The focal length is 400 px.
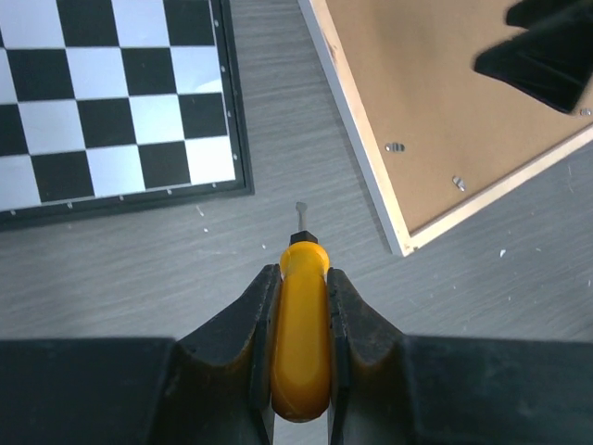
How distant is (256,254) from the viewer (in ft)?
1.229

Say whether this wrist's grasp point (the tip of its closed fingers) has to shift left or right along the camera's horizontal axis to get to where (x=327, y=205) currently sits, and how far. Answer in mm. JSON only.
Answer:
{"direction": "right", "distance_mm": 29}

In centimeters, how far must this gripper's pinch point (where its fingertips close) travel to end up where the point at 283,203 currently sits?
23.3

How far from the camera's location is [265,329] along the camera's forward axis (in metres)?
0.091

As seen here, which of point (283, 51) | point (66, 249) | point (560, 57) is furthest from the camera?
point (283, 51)

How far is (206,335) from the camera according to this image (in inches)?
3.22

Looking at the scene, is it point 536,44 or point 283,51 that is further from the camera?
point 283,51

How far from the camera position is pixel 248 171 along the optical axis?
342 mm

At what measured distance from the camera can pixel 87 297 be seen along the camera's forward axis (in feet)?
1.072

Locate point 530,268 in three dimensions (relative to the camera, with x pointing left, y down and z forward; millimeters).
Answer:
(-305, 60, 510)

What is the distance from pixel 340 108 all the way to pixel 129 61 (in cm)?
18.7

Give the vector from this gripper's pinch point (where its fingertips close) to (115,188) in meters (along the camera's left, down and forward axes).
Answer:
(0.139, -0.044, 0.157)

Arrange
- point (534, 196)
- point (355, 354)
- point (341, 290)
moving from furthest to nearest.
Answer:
1. point (534, 196)
2. point (341, 290)
3. point (355, 354)

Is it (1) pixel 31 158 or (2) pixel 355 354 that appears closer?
(2) pixel 355 354

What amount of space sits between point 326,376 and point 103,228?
0.284 m

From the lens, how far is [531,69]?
0.268m

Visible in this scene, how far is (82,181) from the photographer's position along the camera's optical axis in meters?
0.298

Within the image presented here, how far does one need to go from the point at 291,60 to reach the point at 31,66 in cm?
20.2

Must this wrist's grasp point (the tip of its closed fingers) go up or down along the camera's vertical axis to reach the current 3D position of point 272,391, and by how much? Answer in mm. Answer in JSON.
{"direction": "down", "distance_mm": 22}

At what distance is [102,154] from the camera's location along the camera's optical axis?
30.1 centimetres

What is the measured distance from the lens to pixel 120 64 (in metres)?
0.298

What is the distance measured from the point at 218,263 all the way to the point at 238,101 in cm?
14.2

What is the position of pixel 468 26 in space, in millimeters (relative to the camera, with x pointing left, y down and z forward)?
(-185, -210, 423)

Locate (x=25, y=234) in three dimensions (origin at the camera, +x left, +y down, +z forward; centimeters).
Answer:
(20.5, 0.9, 30.7)

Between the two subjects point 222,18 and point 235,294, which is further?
point 235,294

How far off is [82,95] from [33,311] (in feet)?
0.556

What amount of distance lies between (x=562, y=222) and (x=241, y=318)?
567 mm
